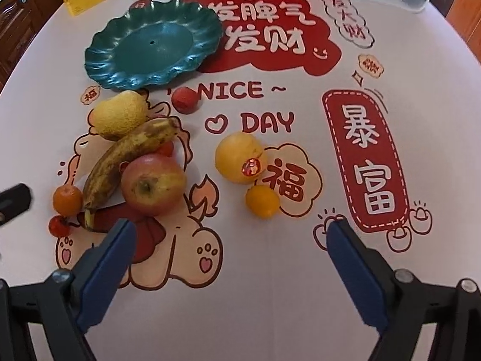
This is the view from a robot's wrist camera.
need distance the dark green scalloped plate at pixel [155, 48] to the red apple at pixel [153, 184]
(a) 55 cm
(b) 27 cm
b
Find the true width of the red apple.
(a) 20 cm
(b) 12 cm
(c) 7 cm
c
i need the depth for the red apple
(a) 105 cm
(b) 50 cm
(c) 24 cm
c
